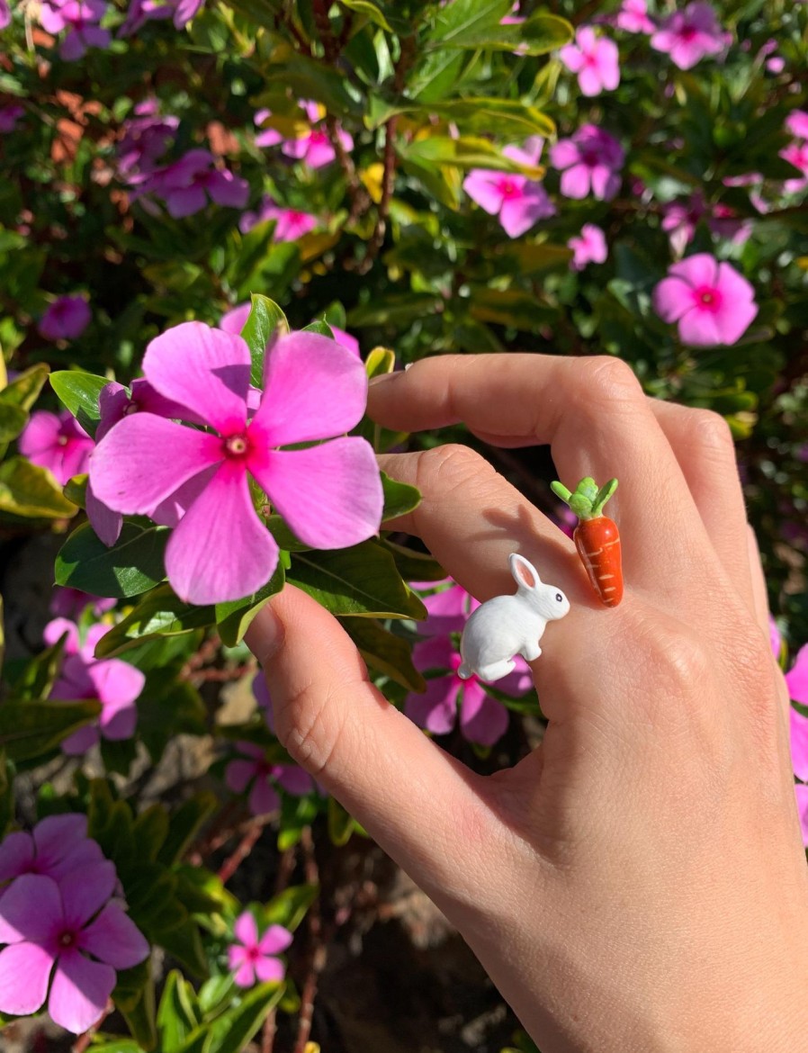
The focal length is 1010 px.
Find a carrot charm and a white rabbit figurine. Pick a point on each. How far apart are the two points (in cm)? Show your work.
Carrot charm: at (596, 536), depth ≈ 16.6 cm
White rabbit figurine: at (510, 625), depth ≈ 16.7 cm
Gap in the image plane ≈ 2.0 cm
Depth gap = 16.7 - 16.6 = 0.1 cm
Total distance = sqrt(gap in the image plane^2 + depth gap^2) = sqrt(2.0^2 + 0.1^2) = 2.0 cm
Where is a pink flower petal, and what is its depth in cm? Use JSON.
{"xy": [221, 544], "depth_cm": 15.1}
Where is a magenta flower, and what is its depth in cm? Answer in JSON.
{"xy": [243, 453], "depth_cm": 15.8}
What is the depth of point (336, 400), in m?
0.154
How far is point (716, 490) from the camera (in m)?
0.230
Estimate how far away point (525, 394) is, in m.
0.232
